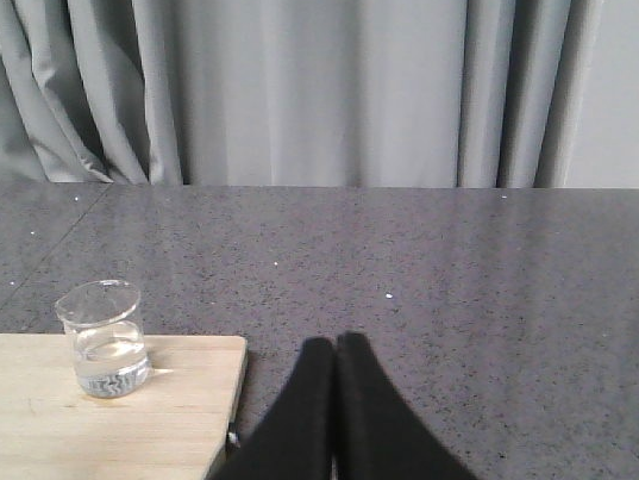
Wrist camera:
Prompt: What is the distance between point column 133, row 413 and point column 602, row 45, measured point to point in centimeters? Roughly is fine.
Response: 60 cm

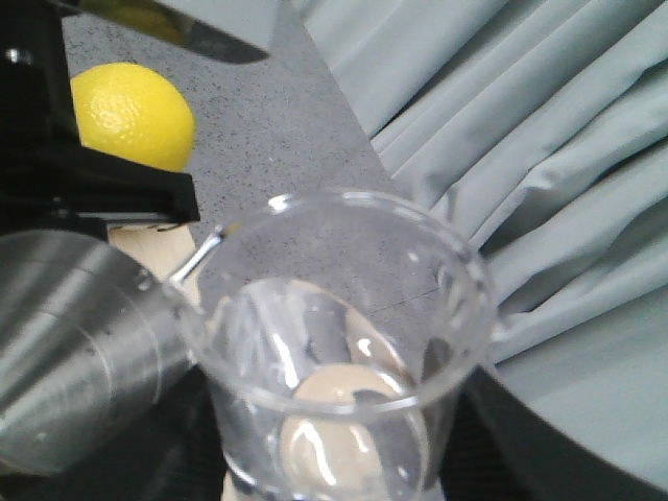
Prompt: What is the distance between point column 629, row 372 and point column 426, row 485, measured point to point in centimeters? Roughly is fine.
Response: 48 cm

